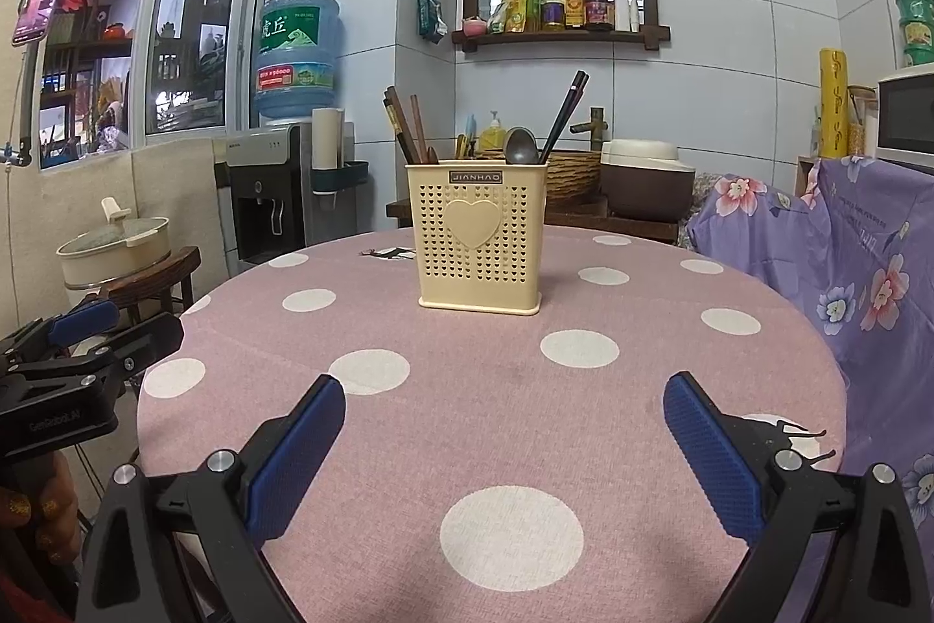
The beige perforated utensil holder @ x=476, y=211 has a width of 13.1 cm.
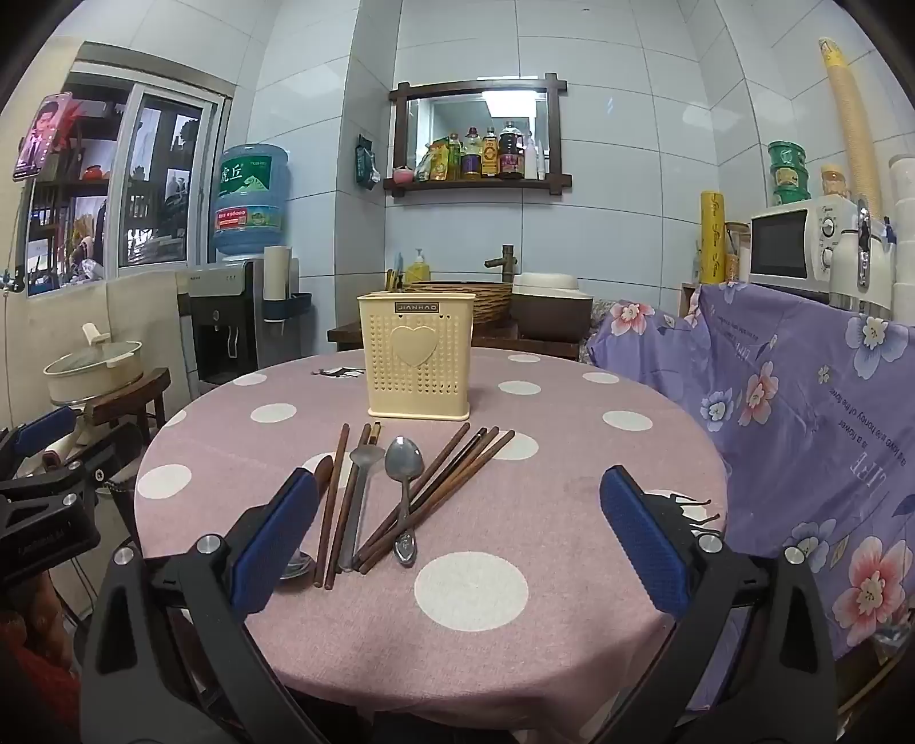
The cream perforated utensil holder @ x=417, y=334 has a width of 12.9 cm.
